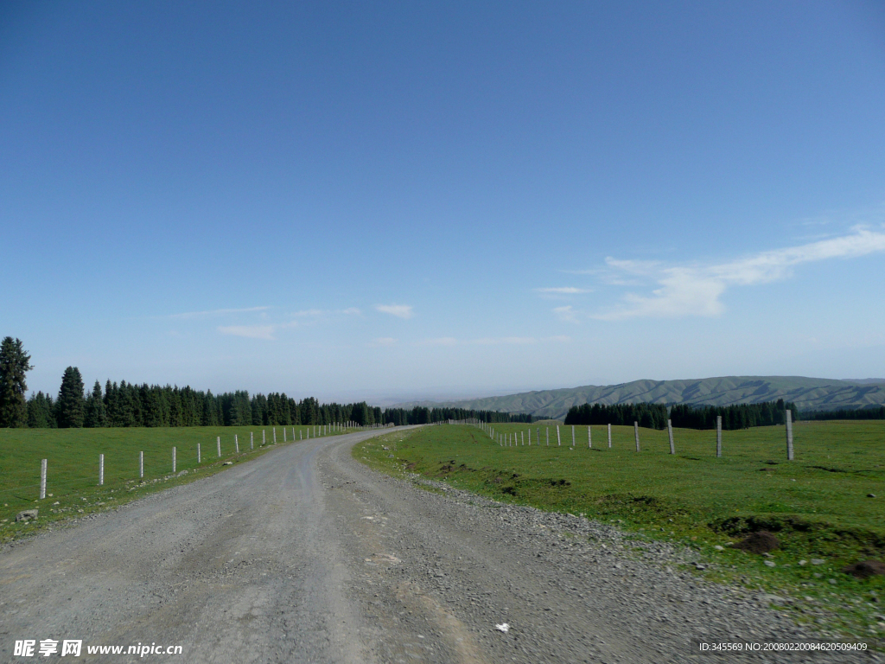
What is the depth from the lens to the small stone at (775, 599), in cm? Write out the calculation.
Opposite edges: (760, 595), (785, 603)
Actual size parallel to the image plane ≈ 35.1 cm
Apparent size = √((785 - 760)² + (603 - 595)²) = 26 px
Focal length ≈ 500 px
Distance from the camera = focal length × actual size / apparent size = 500 × 35.1 / 26 = 675.0 cm
